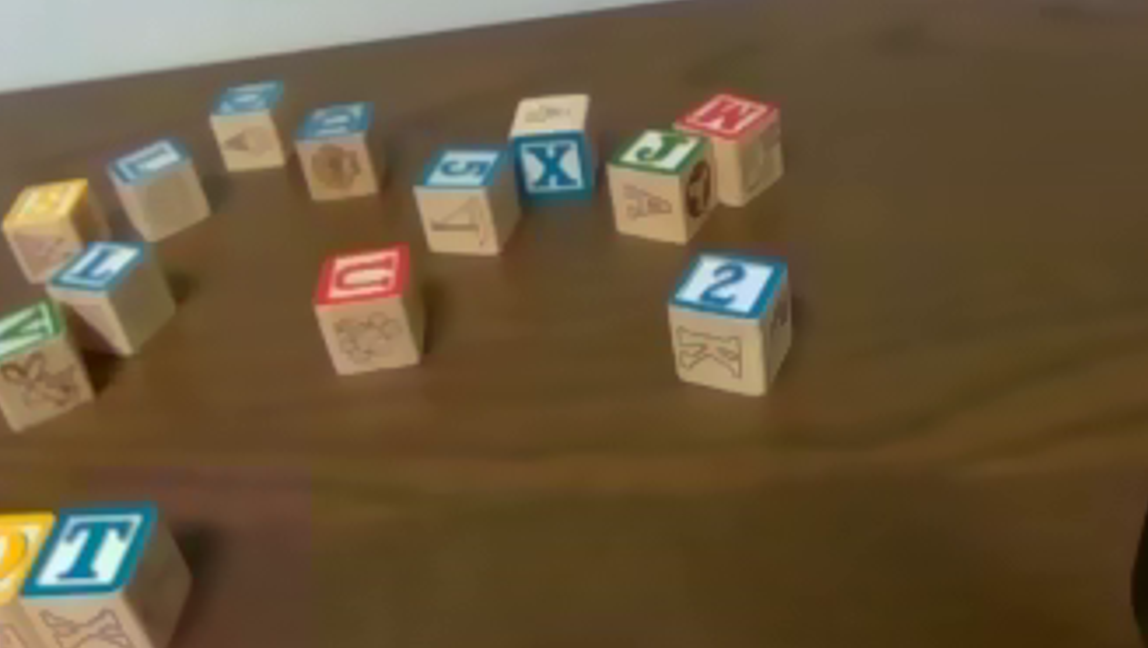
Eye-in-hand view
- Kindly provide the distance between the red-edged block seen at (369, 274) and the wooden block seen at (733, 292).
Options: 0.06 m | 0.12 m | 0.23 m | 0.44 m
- 0.12 m
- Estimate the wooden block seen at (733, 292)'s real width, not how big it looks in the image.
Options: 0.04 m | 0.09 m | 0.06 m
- 0.04 m
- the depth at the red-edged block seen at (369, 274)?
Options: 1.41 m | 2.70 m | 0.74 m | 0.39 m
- 0.39 m
